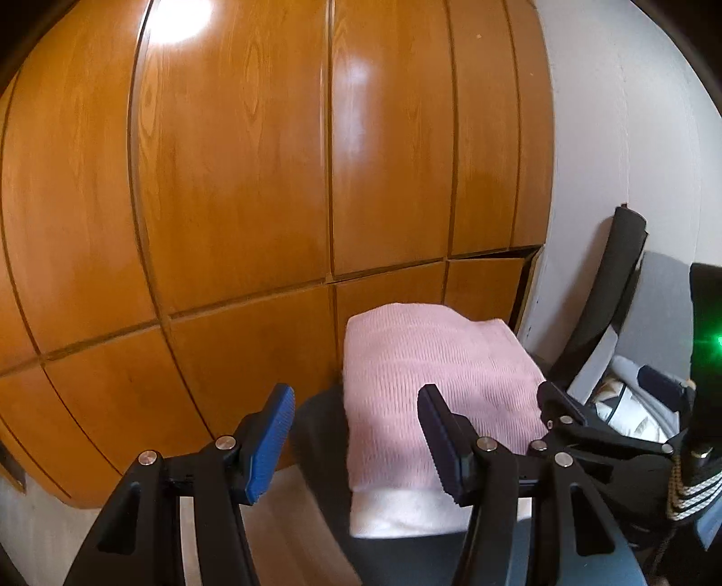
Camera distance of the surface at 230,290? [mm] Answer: 518 mm
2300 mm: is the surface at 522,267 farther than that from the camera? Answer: no
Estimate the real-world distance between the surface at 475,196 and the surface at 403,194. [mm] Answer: 276 mm
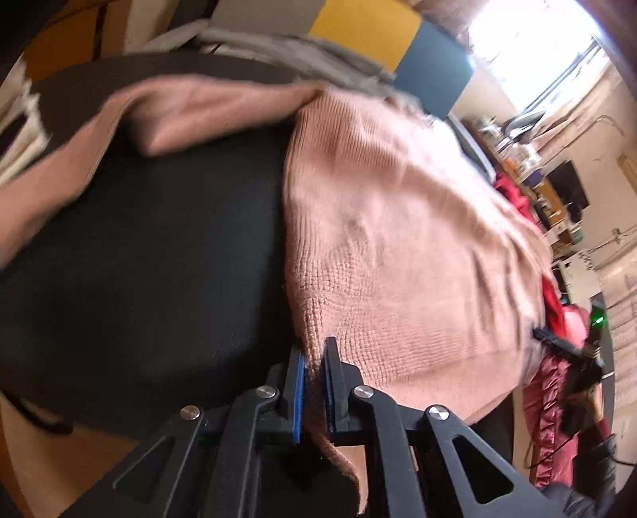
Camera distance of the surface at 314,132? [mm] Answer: 192 mm
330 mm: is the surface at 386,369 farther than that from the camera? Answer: no
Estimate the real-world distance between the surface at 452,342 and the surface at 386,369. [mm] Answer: 75 mm
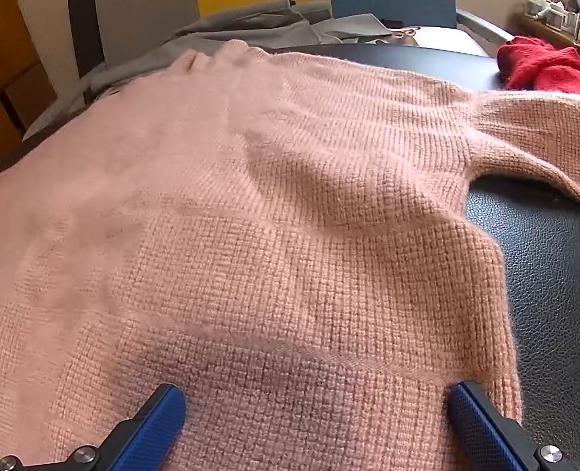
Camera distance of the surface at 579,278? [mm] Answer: 151 mm
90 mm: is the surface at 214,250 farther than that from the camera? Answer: yes
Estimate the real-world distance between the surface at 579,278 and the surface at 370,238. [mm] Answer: 156 mm
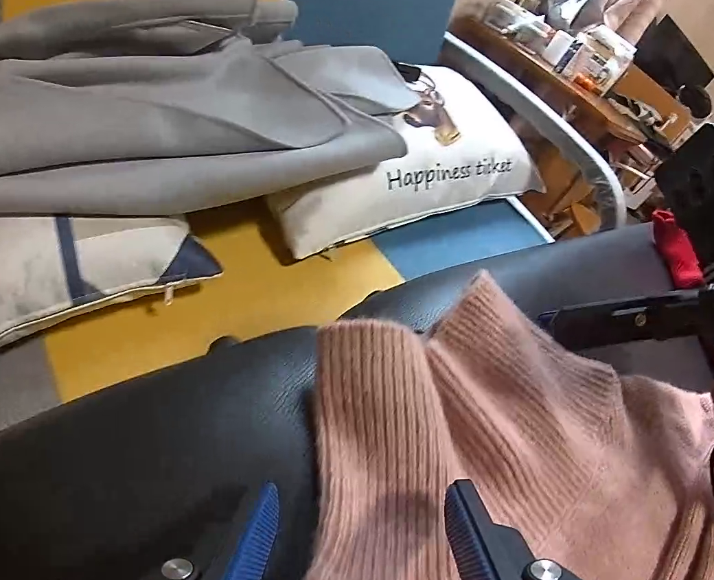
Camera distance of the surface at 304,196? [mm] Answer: 459 mm
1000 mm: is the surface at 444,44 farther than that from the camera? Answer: no
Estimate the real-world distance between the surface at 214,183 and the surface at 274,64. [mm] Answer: 222 mm
